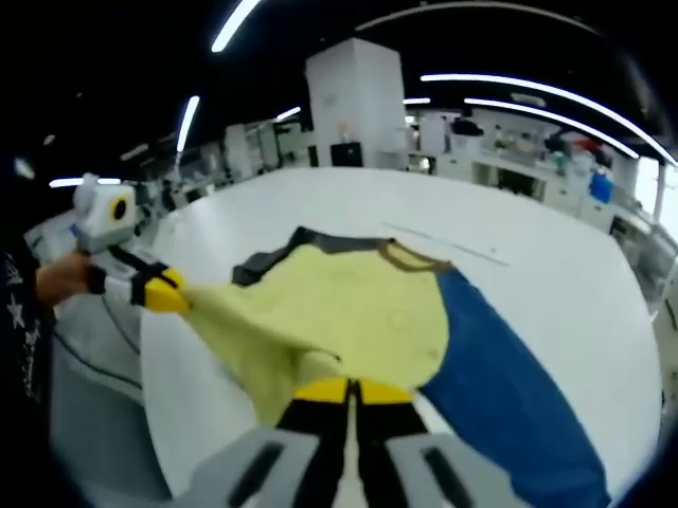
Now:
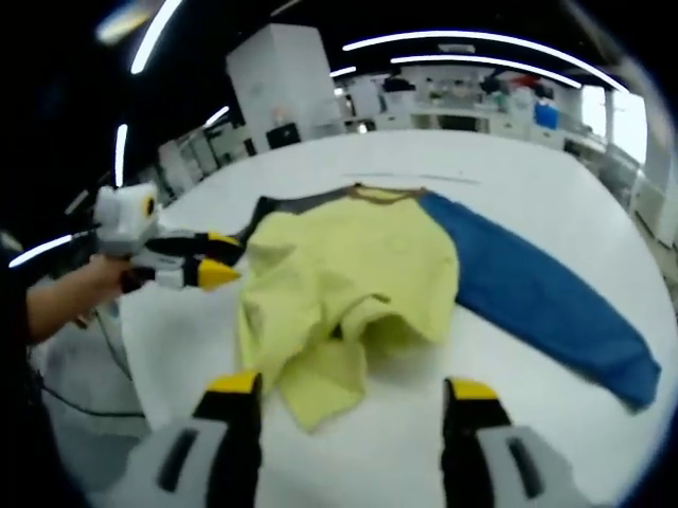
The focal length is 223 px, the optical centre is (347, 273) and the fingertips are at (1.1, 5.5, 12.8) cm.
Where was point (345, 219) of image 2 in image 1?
[363, 276]
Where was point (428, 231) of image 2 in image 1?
[432, 314]
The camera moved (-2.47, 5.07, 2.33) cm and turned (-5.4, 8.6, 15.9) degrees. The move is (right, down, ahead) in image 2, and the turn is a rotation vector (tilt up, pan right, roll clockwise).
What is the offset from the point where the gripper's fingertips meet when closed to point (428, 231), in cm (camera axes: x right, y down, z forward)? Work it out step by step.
Match in image 1: (432, 314)
Lens distortion: too large to triangulate
Depth ≈ 25.1 cm
Right of the camera ≈ 9.7 cm
Down from the camera ≈ -5.0 cm
From the fingertips = (right, down, depth) − fingertips = (9.7, -5.0, 25.1) − (1.1, 5.5, 12.8) = (8.6, -10.5, 12.3) cm
Is that point where the fingertips would close? no
